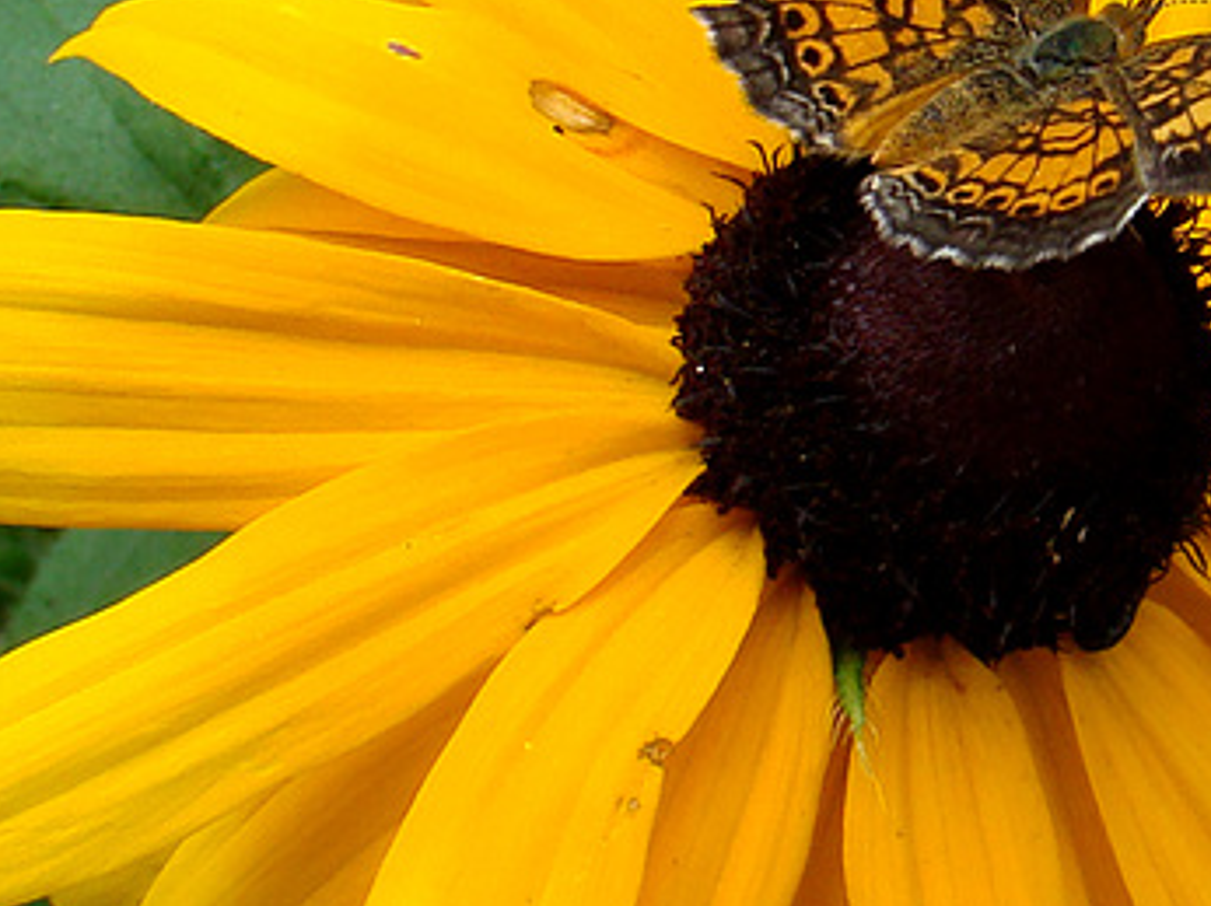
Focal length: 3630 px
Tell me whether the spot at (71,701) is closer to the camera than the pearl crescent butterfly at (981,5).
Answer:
yes
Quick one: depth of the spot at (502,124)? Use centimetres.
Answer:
approx. 14.7 cm
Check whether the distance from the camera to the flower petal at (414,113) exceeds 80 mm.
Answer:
yes
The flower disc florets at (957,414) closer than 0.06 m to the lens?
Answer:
no
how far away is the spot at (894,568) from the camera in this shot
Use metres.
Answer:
approx. 0.141 m
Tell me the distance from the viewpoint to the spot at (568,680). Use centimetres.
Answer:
approx. 13.6 cm
